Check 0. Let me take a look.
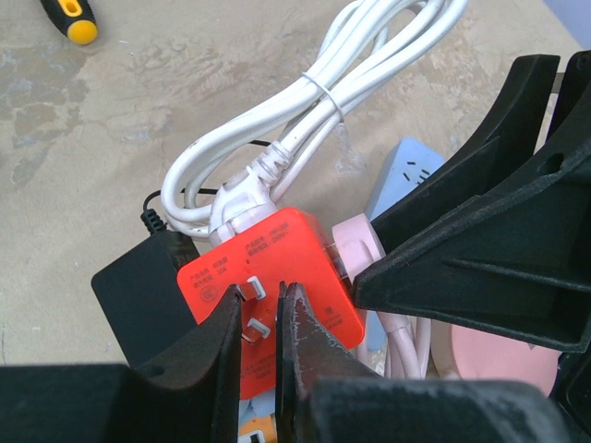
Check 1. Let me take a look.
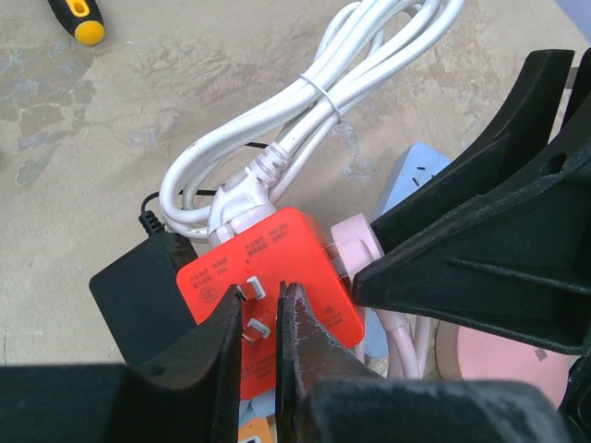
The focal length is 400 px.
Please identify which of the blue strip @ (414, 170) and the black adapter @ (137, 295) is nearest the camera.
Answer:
The black adapter
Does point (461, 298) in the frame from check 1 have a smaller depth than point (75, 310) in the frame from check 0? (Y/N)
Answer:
Y
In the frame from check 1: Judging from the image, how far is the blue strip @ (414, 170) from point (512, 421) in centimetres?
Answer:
30.7 cm
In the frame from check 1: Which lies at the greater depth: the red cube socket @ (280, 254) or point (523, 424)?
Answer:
The red cube socket @ (280, 254)
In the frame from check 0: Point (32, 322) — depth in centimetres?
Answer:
24.5 cm
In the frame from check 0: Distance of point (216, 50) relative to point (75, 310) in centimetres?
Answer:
23.2 cm
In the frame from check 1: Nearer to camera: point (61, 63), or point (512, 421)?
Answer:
Point (512, 421)
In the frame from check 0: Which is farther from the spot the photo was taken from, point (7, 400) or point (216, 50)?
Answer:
Point (216, 50)
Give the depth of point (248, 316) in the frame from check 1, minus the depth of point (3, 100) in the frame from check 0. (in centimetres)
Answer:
-12.2 cm
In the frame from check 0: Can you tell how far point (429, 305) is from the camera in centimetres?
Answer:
15.0 cm
